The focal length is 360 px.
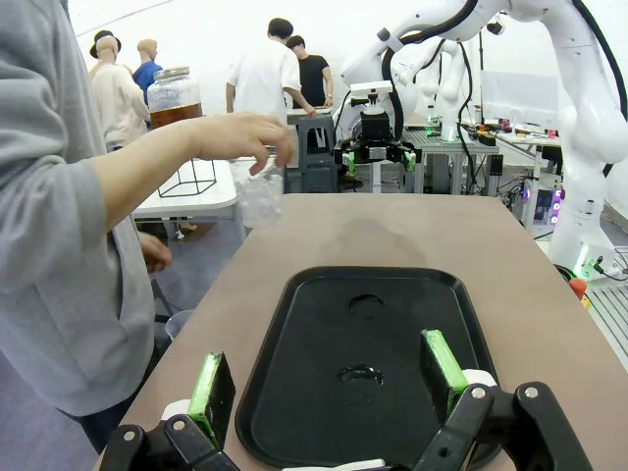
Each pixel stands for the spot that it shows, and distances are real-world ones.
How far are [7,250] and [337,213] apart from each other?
2.170 feet

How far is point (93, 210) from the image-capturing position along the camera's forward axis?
11.10 inches

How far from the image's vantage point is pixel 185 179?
1.161m

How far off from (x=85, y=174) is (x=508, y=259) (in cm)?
64.1

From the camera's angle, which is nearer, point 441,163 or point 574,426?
point 574,426

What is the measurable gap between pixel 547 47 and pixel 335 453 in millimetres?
4468

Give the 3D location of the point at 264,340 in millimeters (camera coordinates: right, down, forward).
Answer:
(-61, 120, 414)

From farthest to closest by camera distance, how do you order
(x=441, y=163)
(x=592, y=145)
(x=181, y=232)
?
(x=181, y=232), (x=441, y=163), (x=592, y=145)

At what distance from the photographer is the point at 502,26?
2.008 m

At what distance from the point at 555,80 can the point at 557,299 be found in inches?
80.34

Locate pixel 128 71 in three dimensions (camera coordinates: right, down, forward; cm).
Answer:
(-124.8, -113.8, 195.1)

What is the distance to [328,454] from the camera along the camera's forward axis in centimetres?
28.6

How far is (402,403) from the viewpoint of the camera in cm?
33.1

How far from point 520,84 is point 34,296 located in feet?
8.507

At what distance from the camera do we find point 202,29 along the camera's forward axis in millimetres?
3535

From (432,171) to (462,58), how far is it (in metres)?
0.969

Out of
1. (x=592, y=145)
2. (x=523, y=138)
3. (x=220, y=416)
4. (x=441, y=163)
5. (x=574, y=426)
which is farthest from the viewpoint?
(x=441, y=163)

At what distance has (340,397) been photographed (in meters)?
0.347

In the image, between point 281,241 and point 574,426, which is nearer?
point 574,426

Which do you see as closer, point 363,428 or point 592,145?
point 363,428

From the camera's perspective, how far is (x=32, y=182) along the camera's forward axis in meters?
0.243

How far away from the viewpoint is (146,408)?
1.099ft

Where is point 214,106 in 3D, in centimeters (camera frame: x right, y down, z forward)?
(-120.7, -162.1, 394.0)
